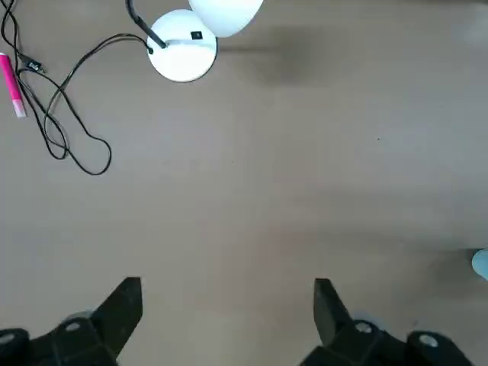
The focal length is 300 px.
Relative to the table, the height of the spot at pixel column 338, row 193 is 0.000 meters.
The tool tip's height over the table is 0.464 meters.
